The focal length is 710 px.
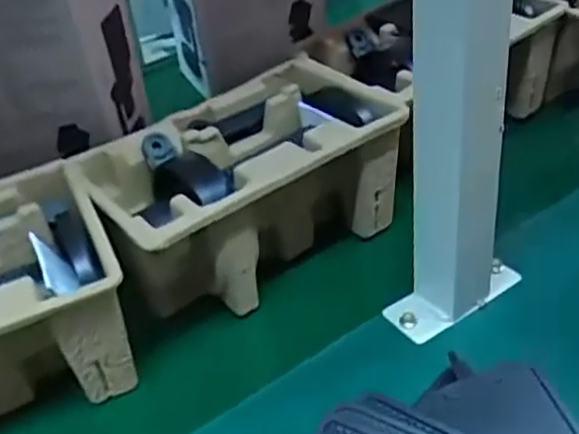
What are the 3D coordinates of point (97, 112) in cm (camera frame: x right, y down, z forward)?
(-16.0, -8.7, 58.7)

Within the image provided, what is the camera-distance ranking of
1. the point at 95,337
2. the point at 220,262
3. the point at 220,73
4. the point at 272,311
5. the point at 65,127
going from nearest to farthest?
the point at 95,337 → the point at 220,262 → the point at 272,311 → the point at 65,127 → the point at 220,73

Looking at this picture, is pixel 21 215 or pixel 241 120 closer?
pixel 21 215

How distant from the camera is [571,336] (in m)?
0.470

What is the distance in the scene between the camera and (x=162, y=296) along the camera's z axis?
1.651ft

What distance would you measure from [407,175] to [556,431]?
0.241 meters

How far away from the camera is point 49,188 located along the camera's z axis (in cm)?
49.2

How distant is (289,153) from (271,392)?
0.160 m

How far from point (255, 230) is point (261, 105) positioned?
12.9 cm

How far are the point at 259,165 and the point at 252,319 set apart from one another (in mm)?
123

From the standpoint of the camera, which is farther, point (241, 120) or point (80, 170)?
point (241, 120)

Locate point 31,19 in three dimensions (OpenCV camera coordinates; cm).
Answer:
(-19.6, -15.0, 53.2)

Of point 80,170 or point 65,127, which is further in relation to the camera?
point 65,127

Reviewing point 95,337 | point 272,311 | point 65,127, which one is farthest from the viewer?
point 65,127

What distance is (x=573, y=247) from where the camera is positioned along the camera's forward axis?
1.620ft

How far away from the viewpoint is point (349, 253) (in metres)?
0.574

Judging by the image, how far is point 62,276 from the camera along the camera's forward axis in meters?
0.444

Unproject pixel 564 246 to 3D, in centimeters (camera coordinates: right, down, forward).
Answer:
(19.3, 2.1, 49.6)

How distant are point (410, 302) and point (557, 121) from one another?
31.5 cm

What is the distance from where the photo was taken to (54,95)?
574mm

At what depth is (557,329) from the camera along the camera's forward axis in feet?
1.555

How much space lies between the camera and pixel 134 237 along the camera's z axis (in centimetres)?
44.0

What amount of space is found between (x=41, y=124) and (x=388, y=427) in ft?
1.233
